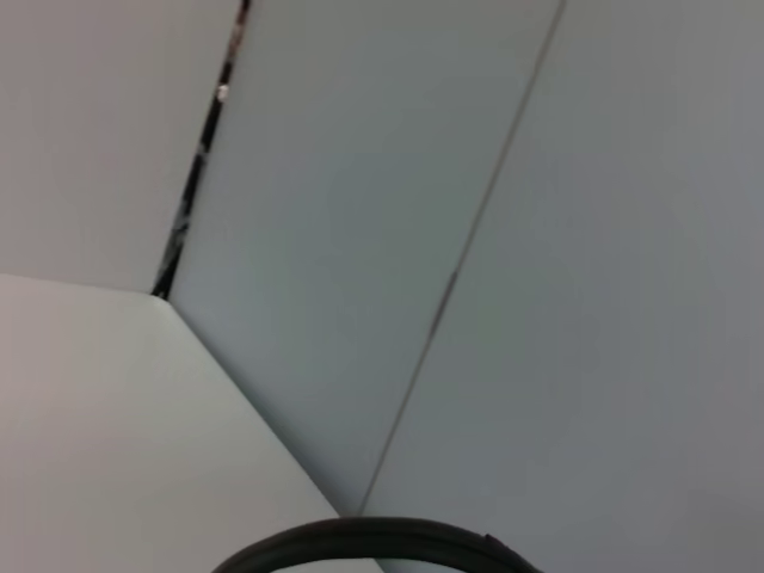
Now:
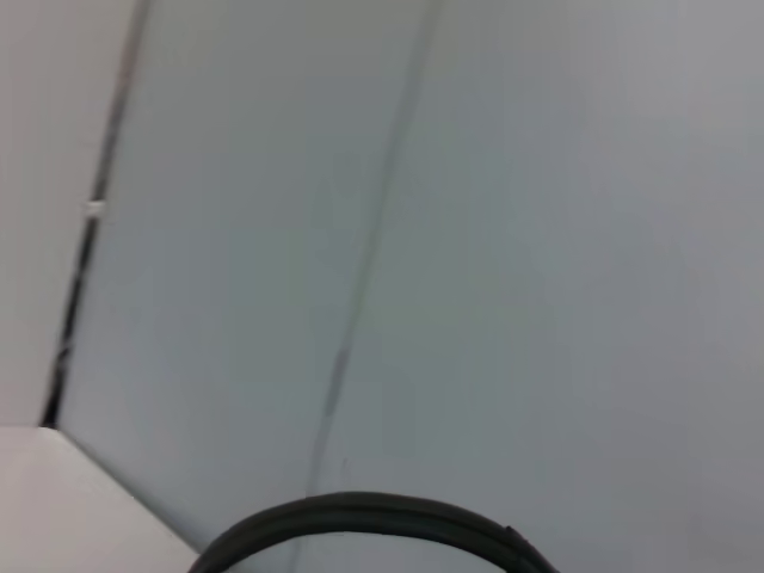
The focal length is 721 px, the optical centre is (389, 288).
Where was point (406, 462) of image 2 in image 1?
[505, 399]
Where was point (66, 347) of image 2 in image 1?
[184, 223]
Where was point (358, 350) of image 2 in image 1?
[472, 274]
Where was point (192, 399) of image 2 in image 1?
[297, 295]
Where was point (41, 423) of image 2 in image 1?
[154, 291]
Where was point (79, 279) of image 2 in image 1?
[204, 159]
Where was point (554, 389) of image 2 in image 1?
[688, 353]
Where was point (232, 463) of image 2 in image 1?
[327, 365]
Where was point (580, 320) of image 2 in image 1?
[736, 281]
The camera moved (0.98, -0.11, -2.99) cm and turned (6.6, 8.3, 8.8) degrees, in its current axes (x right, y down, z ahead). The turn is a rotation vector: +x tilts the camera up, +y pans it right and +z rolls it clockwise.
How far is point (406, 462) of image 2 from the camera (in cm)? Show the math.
In image 1: (505, 399)
Lens distortion: small
With the camera's turn undone = (505, 399) rotated by (-6.6, -8.3, -8.8) degrees = (423, 472)
Shift in x = 423 − 406 = 17 px
Pixels from centre = 423 − 389 = 34 px
Depth = (focal length × move right − pixels from centre × move ahead) ÷ shift = (721 × 0.98 − 34 × (-2.99)) ÷ 17 = (706.58 − (-101.66)) ÷ 17 = 808.24 ÷ 17 = 47.5 cm
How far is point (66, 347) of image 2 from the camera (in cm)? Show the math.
In image 1: (184, 223)
Lens distortion: small
With the camera's turn undone = (184, 223) rotated by (-6.6, -8.3, -8.8) degrees = (64, 347)
Shift in x = 64 − 66 = -2 px, too small to triangulate
Depth by eye ≈ 81.5 cm
